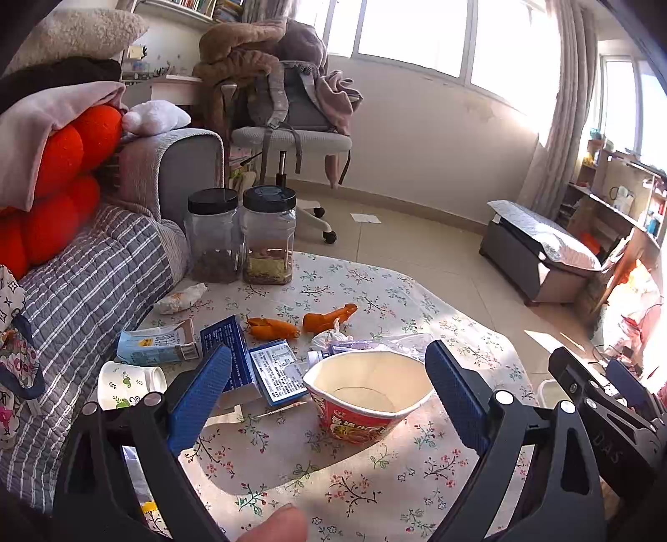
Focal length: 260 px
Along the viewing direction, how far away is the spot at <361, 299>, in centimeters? 47.4 centimeters.
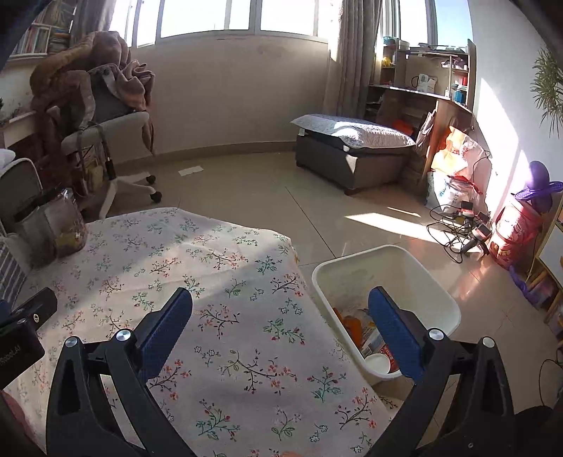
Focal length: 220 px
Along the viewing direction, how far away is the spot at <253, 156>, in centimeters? 171.9 centimeters.
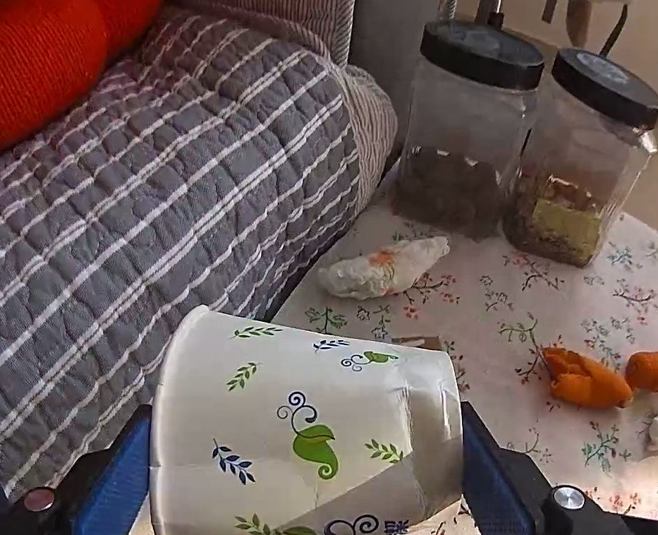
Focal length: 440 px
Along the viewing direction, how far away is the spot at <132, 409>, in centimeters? 19.7 centimeters.
